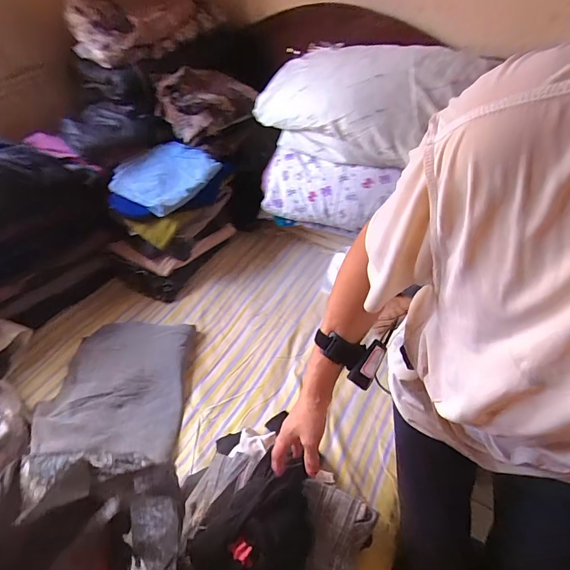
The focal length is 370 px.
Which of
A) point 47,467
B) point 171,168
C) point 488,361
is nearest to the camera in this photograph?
point 488,361

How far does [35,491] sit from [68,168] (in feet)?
2.699

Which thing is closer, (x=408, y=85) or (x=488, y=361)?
(x=488, y=361)

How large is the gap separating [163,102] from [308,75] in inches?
17.24

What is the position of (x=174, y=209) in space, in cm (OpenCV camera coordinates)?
(-31.7, -21.5, 106.1)

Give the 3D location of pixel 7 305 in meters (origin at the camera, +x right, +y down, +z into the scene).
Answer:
(-0.791, 0.057, 1.048)

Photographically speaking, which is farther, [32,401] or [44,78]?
[44,78]

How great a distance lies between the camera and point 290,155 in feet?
3.700

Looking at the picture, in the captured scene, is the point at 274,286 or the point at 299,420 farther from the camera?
the point at 274,286

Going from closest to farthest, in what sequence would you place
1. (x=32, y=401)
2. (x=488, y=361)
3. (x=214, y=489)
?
(x=488, y=361)
(x=214, y=489)
(x=32, y=401)

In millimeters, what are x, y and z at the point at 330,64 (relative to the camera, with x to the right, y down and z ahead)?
(127, -616, 1040)

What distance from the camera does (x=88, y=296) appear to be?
118.9 cm

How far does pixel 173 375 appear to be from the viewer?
3.059ft

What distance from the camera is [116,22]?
107.5 centimetres

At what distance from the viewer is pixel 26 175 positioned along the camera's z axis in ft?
3.215

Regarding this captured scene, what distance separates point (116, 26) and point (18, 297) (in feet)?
2.756

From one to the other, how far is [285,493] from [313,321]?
0.525 meters

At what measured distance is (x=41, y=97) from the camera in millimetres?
1205

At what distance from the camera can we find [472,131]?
213 mm

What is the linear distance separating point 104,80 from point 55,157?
0.959 feet

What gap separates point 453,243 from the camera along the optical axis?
0.274 meters

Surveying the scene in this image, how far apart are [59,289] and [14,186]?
32.3cm

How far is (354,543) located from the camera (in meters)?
0.625
